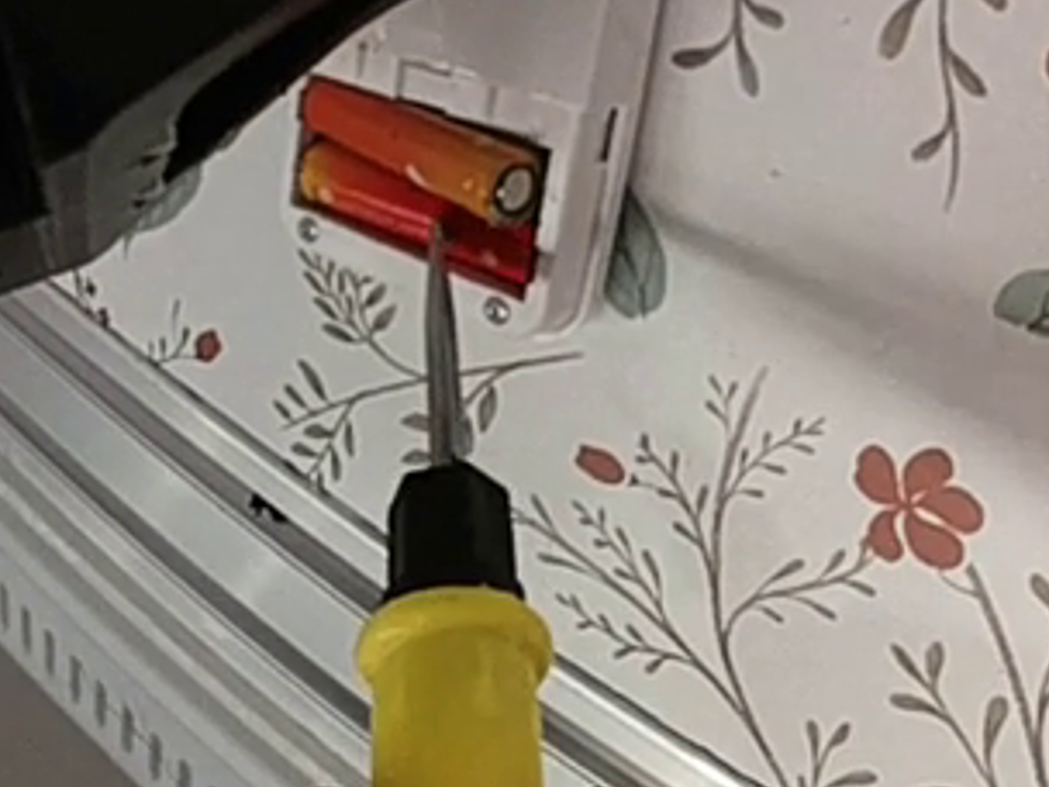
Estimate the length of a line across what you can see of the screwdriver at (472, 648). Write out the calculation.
Physical size ≈ 1.8 cm
Endpoints: (360, 648), (550, 648)
Apparent size = 550 - 360 = 190 px
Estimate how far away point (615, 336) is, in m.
0.169
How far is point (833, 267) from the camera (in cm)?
14.7
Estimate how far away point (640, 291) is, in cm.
16.5
